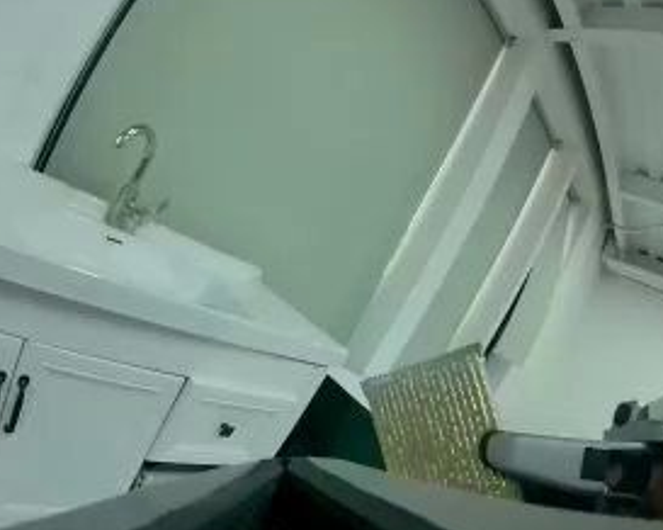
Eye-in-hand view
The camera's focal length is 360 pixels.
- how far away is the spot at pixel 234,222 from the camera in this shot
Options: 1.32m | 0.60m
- 1.32m
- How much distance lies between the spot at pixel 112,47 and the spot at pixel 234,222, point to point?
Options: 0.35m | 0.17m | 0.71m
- 0.71m
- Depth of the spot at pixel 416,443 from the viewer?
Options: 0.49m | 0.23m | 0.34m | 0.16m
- 0.23m
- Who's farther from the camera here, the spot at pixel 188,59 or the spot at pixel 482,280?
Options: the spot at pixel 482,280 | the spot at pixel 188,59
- the spot at pixel 482,280
